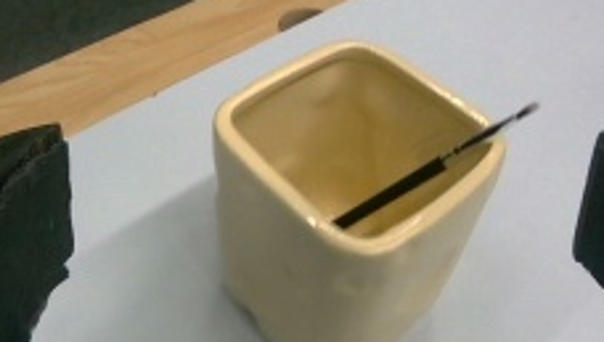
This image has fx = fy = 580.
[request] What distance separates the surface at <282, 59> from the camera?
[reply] 39.4 cm
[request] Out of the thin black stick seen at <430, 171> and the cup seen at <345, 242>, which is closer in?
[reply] the cup
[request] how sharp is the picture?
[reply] a bit soft and grainy
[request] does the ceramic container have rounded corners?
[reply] yes, its corners are rounded.
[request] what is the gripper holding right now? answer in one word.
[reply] nothing
